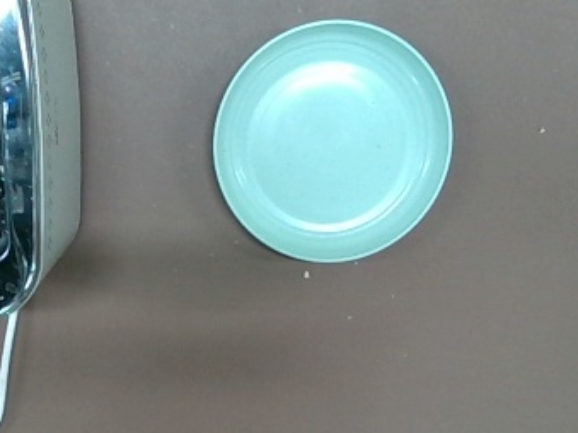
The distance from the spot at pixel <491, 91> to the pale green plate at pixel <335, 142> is 14 cm.
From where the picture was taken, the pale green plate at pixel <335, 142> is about 58 cm away.
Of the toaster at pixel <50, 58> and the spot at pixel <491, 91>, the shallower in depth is the toaster at pixel <50, 58>.
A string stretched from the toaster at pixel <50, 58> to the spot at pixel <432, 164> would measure 33 cm.
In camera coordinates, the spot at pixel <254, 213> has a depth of 57 cm.
